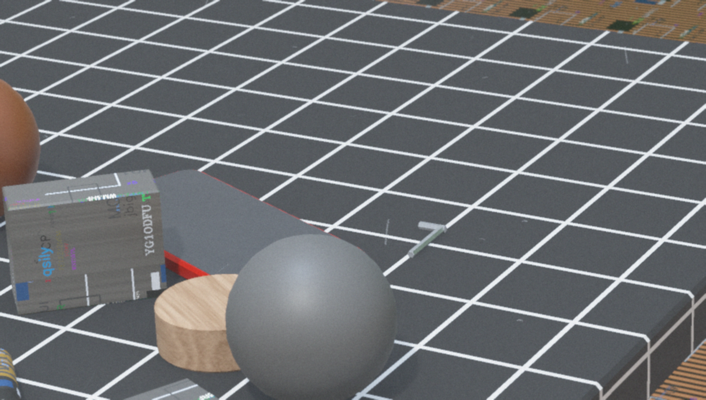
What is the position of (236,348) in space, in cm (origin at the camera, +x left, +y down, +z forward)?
(4.5, 5.7, 90.9)

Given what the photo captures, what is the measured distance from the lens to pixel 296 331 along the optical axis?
2.919 feet

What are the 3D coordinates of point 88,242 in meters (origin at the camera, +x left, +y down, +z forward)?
(0.112, 0.018, 1.012)

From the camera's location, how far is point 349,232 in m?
1.09

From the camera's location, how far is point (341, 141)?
3.929 ft

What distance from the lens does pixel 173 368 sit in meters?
0.96

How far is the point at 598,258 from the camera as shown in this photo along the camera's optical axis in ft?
3.44

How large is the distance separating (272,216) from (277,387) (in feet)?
0.64

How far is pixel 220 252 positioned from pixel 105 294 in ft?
0.19

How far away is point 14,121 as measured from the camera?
1.08 meters

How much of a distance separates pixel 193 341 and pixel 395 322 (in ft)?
0.29

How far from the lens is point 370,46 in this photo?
1.33 metres

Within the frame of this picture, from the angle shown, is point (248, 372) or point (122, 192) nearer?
point (248, 372)

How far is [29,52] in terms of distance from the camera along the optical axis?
134.7 cm

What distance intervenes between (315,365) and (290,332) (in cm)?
1.6

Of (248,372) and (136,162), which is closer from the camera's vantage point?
(248,372)

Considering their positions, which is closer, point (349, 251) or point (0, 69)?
point (349, 251)
